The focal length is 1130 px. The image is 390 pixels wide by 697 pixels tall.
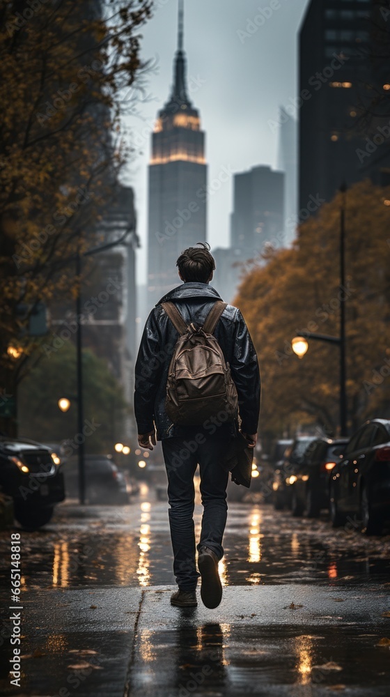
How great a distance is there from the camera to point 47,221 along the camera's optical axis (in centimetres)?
2444

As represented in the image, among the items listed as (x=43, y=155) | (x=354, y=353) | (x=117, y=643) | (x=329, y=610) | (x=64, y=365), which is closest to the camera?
(x=117, y=643)

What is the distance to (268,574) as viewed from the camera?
28.7ft

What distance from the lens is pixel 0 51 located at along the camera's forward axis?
16.1 m

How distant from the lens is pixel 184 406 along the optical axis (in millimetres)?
6465

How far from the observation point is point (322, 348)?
44.0 m

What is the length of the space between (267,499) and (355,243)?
40.3 ft

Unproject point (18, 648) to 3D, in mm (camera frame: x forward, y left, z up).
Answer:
(5398, 843, -1432)

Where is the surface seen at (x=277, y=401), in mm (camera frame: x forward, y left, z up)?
(45188, -3300, -2130)

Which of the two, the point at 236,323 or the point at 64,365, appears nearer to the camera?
the point at 236,323

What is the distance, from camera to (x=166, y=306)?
6863 mm

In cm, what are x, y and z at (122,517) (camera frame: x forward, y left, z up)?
(2058, 133, -308)

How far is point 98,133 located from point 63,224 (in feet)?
6.70

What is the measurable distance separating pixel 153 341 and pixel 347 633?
2136 millimetres

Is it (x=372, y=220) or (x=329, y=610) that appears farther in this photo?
(x=372, y=220)

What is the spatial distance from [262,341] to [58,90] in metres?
27.8

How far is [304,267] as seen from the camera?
45.7m

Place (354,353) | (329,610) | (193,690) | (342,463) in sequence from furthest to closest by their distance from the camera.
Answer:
(354,353)
(342,463)
(329,610)
(193,690)

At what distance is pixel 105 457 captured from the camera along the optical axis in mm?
40688

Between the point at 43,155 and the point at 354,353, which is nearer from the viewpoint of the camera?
the point at 43,155

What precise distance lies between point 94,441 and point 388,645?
59.9 m

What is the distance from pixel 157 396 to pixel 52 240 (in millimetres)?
18092

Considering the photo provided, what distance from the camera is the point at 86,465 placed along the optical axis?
3984 cm
